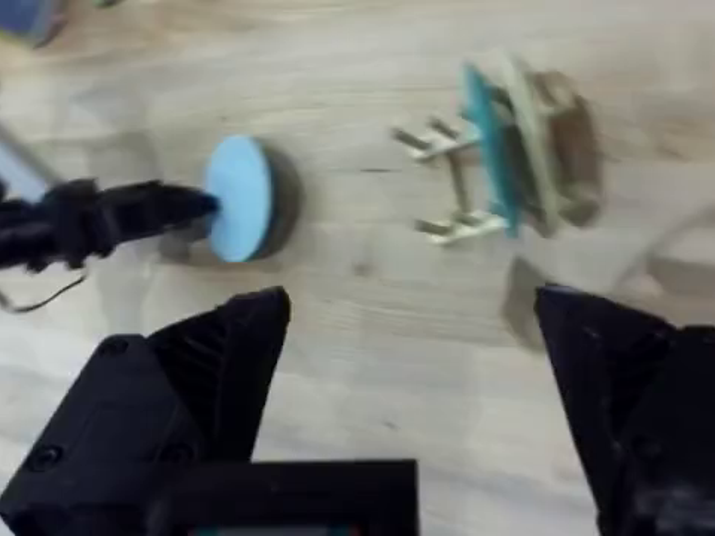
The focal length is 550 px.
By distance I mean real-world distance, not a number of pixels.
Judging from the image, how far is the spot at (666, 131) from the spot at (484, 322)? 0.185 metres
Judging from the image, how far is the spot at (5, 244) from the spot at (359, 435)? 0.334 metres
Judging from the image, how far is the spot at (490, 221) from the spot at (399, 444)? 0.199 metres
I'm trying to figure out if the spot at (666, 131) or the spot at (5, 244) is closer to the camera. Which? the spot at (666, 131)
